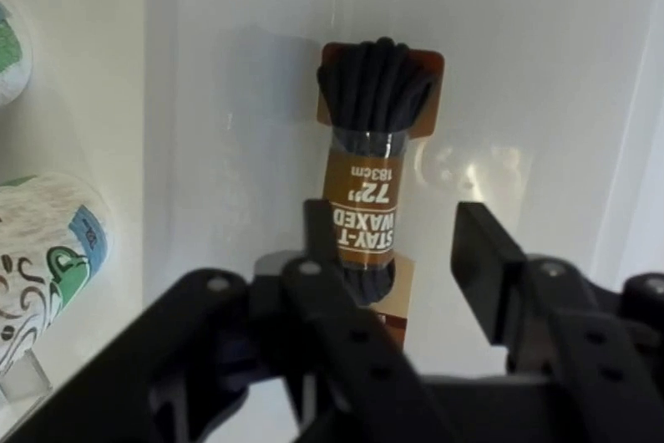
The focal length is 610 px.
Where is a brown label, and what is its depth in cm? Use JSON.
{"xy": [362, 178], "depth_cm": 22.9}
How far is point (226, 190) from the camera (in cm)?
29.3
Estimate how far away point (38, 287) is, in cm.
24.6
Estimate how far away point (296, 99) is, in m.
0.271
